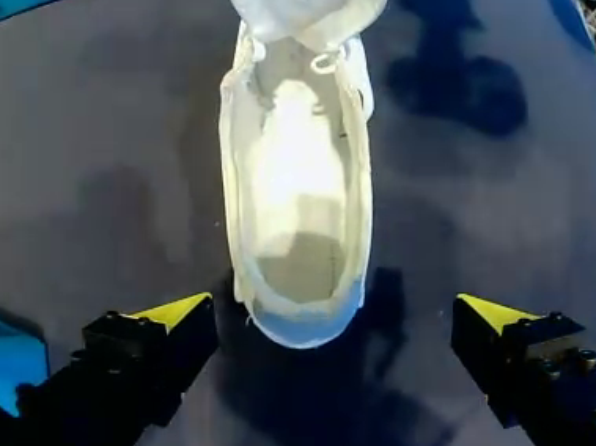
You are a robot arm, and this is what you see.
point-to-point distance pixel (x=275, y=131)–pixel (x=565, y=165) (centimeters)	28.6
pixel (x=151, y=44) depth from viewpoint (centimeters)	27.5
camera depth of pixel (x=549, y=24) (centimeters)	28.0
depth of pixel (x=387, y=82) (centimeters)	26.6
relative depth pixel (x=275, y=131) wrt pixel (x=129, y=336) (centimeters)	16.3
pixel (x=565, y=165) camera distance (centimeters)	25.2
